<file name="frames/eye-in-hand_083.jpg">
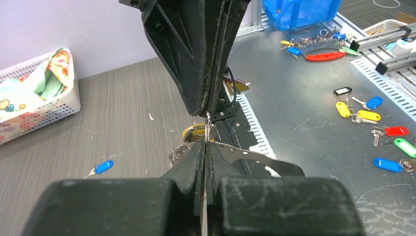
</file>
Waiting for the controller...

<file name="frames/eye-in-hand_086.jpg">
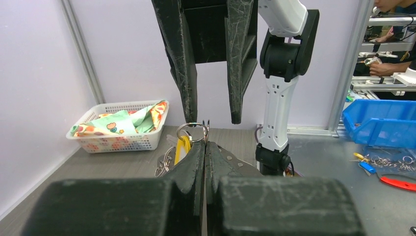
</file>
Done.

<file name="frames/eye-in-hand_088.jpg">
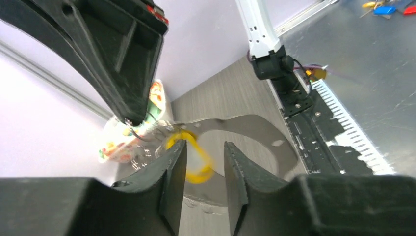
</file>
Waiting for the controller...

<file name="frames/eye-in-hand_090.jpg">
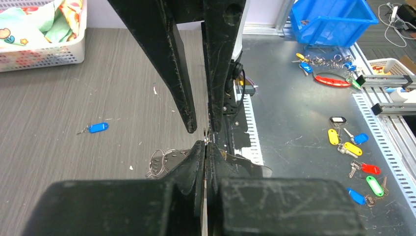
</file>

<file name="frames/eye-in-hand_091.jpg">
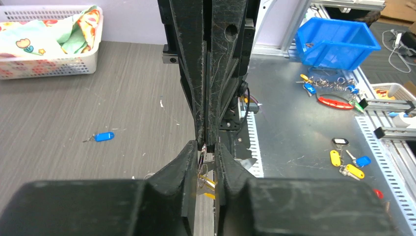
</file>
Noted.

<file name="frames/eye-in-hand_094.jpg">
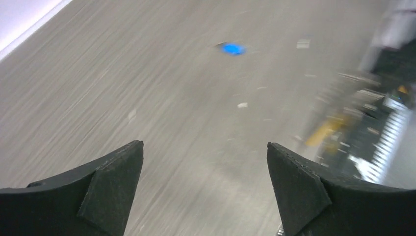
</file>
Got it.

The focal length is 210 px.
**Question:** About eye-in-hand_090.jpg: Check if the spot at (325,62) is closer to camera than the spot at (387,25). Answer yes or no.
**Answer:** yes

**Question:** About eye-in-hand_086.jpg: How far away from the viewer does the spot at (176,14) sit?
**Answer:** 137mm

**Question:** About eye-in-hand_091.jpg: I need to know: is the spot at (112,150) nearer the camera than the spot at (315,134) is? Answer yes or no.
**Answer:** yes

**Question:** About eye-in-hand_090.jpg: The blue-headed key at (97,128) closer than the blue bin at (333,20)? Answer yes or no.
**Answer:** yes

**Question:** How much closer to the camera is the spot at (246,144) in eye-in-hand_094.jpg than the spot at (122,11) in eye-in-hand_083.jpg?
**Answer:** 238mm

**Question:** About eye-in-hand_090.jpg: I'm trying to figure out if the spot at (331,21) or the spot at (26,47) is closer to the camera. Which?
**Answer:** the spot at (26,47)

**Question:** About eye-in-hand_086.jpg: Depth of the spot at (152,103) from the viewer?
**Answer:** 946mm

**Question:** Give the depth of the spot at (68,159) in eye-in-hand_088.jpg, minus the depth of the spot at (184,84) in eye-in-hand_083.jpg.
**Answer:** 636mm

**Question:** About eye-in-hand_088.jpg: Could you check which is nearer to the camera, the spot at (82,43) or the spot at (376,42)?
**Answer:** the spot at (82,43)

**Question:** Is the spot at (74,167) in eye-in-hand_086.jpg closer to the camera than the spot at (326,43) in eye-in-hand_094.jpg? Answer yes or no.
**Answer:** no

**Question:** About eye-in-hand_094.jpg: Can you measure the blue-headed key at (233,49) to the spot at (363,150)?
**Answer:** 367mm

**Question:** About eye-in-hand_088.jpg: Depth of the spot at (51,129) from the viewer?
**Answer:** 786mm

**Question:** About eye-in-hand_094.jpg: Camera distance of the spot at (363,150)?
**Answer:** 449mm

